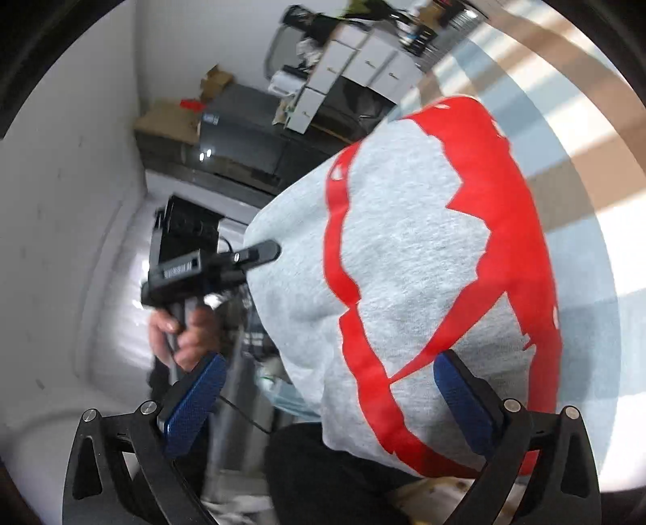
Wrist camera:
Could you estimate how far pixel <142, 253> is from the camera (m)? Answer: 2.724 m, roughly.
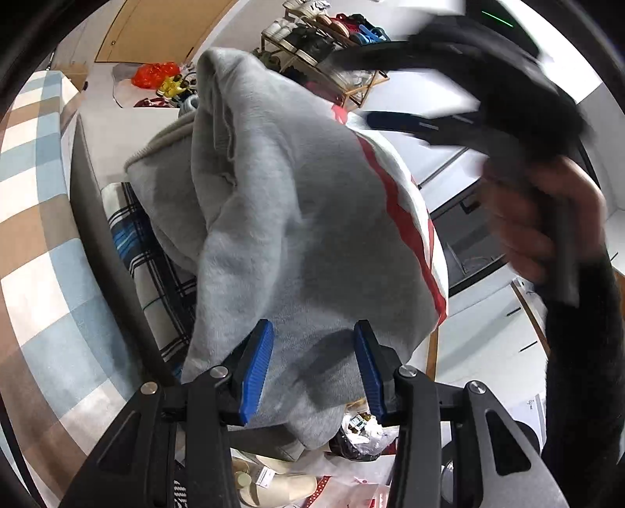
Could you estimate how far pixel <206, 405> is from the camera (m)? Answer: 0.061 m, roughly.
